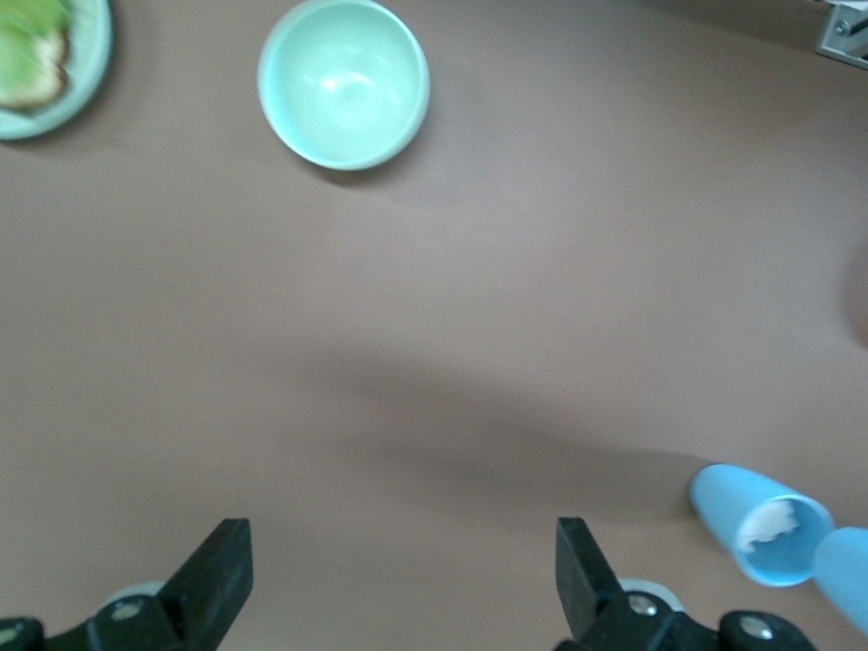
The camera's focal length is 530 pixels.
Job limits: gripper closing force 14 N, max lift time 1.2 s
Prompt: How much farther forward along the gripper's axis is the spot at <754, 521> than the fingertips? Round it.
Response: 29 centimetres

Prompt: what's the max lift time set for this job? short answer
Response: 1.2 s

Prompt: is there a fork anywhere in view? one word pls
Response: No

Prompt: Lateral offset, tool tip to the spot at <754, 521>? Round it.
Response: right: 29 centimetres

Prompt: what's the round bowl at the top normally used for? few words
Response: holding food

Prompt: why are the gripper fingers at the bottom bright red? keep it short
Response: They're black, not red

